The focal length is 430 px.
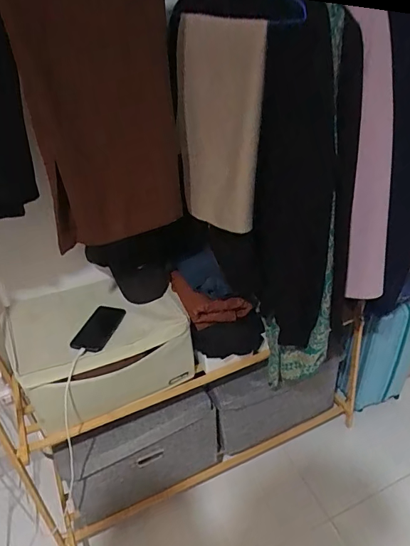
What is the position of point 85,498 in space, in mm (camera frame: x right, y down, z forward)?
(-331, 625, 1181)

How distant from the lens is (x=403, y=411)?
1.60m

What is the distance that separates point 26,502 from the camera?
1.39 m

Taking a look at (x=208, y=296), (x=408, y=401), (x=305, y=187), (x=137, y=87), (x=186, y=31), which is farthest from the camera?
(x=408, y=401)

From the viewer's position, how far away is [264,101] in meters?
0.79

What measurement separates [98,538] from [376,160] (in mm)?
1320

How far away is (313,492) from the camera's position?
136.9 cm

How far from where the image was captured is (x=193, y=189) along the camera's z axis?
101.2 cm

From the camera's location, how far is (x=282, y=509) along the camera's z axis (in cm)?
134.4

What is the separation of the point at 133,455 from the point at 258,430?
1.418 ft

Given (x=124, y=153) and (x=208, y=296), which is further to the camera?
(x=208, y=296)

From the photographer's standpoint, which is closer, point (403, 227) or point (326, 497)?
point (403, 227)

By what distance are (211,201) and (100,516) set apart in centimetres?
97.3

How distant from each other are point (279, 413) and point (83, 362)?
0.70 meters

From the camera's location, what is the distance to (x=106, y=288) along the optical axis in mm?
1200

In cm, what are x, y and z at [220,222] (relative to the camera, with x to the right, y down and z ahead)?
(3.5, -11.6, 98.8)

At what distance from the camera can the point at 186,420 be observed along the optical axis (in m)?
1.19

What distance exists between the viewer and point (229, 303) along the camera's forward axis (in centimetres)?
108.8

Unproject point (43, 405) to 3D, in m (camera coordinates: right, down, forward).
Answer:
(-0.372, 0.305, 0.979)

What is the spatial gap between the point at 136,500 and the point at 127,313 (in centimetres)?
59.3

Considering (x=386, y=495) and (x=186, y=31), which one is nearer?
(x=186, y=31)

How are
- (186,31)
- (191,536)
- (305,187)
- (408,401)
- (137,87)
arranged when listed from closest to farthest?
(137,87) < (186,31) < (305,187) < (191,536) < (408,401)

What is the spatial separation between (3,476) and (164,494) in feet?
1.80
